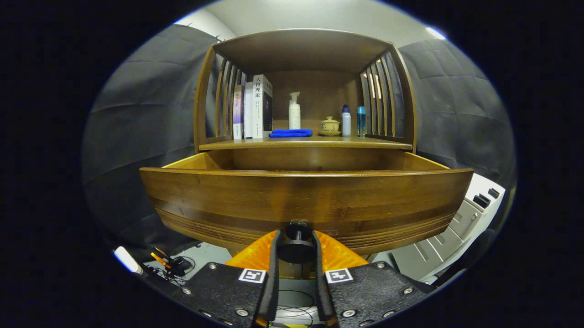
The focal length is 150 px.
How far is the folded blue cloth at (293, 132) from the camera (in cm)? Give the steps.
True size ≈ 14.4 cm
Opposite edges: (270, 133), (312, 132)
Size in pixels = sqrt((312 - 270)^2 + (133 - 132)^2) = 42 px
Distance from the camera = focal length * true size / size in pixels = 150 * 14.4 / 42 = 51.4 cm
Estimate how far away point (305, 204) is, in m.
0.138
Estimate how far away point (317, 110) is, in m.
0.609
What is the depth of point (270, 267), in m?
0.074
